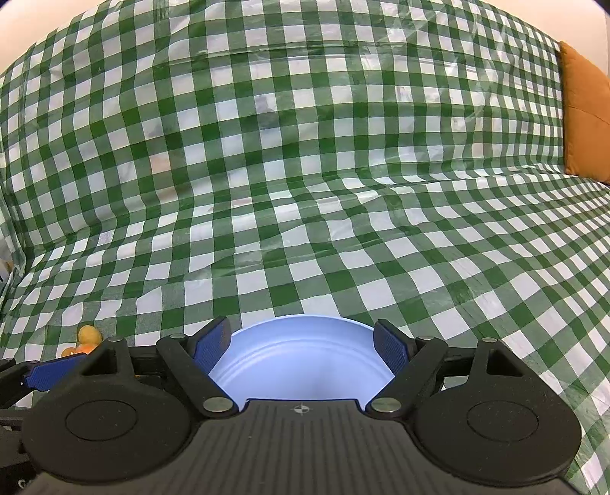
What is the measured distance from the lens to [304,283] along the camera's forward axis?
302 mm

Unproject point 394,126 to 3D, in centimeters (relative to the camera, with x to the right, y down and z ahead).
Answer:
(16.3, -22.5, 44.8)

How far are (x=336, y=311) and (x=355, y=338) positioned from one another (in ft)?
0.154

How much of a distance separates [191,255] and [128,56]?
0.343 meters

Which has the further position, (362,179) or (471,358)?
(362,179)

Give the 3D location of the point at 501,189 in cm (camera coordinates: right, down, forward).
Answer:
(38.2, -12.5, 44.0)

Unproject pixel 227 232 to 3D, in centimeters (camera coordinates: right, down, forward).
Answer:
(-10.2, -3.1, 37.8)

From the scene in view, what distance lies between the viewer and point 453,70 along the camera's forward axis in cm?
41.1

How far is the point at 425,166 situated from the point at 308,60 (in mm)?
285

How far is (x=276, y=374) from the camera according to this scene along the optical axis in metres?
0.225

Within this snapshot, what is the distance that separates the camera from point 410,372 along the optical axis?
7.0 cm

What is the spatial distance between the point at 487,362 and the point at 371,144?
1.486ft

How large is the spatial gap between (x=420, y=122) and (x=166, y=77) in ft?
1.431

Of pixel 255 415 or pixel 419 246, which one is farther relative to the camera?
pixel 419 246

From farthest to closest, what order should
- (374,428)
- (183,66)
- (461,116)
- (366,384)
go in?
1. (461,116)
2. (183,66)
3. (366,384)
4. (374,428)

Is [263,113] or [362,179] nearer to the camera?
[263,113]

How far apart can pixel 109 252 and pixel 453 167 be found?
24.94 inches

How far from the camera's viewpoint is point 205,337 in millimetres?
103

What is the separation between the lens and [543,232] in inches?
13.80

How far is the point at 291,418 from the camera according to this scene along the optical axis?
54mm

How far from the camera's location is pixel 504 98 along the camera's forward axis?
44.6 cm

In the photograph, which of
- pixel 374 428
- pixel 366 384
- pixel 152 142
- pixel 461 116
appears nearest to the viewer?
pixel 374 428

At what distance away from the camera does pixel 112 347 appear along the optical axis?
0.249 feet
